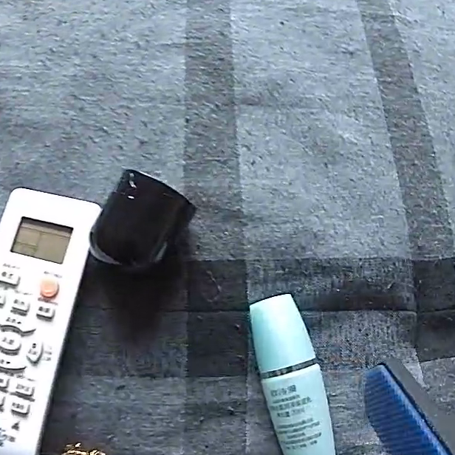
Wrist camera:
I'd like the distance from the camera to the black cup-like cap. 18.6 centimetres.
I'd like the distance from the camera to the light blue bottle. 18.1 centimetres.
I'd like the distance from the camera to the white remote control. 18.9 centimetres.
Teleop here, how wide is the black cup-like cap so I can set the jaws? 3.4 centimetres.
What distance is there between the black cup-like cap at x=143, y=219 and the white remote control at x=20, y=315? 7.0 centimetres.
